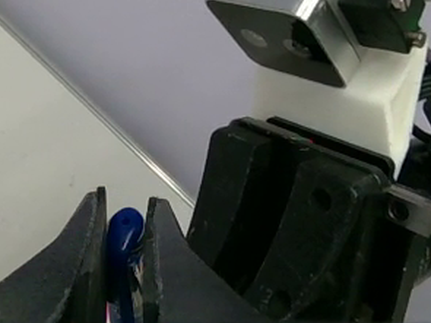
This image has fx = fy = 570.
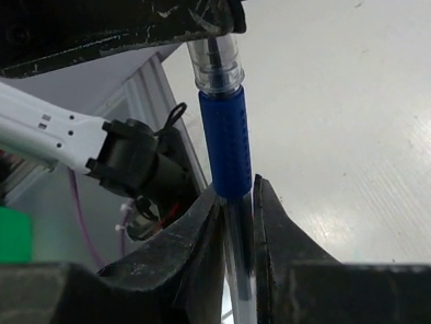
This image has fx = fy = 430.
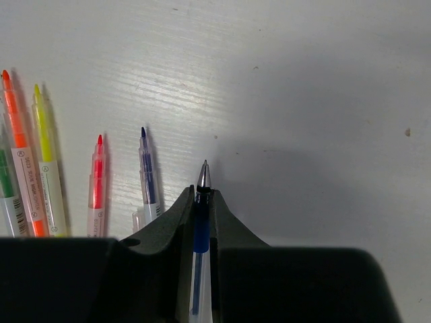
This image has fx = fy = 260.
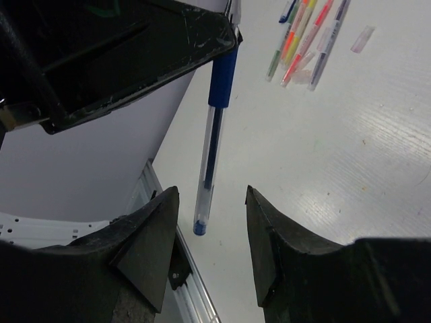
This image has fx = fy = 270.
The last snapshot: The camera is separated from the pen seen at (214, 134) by fourteen centimetres.
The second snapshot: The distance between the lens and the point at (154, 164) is fifty-six centimetres.
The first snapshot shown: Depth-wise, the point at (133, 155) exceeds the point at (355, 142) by fifty-nine centimetres.
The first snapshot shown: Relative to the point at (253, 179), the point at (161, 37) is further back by fifty-seven centimetres.
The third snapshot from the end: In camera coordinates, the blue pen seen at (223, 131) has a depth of ten centimetres.
